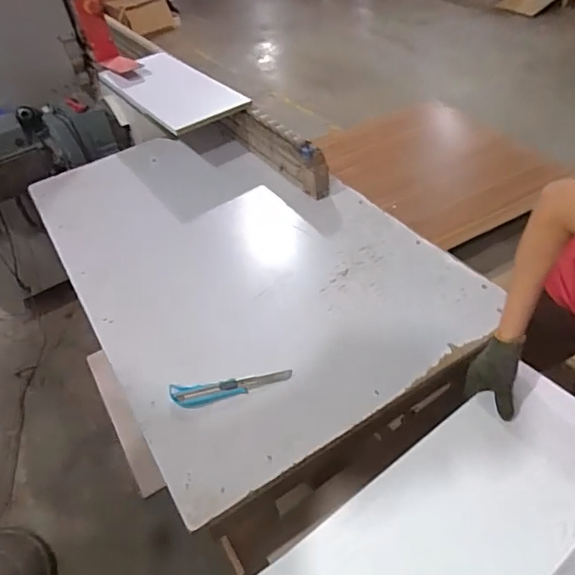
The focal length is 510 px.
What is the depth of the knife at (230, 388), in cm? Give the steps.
Edge pixels: (169, 394), (290, 378)
Actual size across the line of sight ≈ 20.9 cm
Apparent size = sqrt((290 - 169)^2 + (394 - 378)^2) = 122 px
Depth = focal length * actual size / apparent size = 510 * 20.9 / 122 = 87.4 cm
